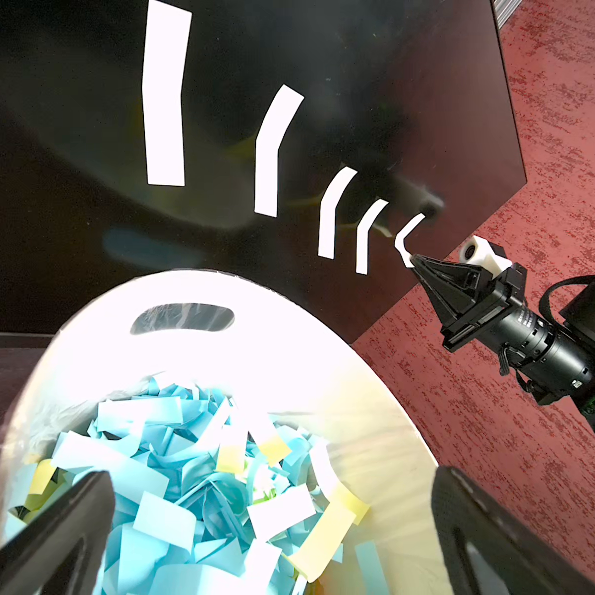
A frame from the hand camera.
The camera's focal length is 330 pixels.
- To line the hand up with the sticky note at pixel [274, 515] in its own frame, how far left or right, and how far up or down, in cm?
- right by 0.1 centimetres; down by 13.2 centimetres
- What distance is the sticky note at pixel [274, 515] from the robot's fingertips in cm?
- 15.0 centimetres
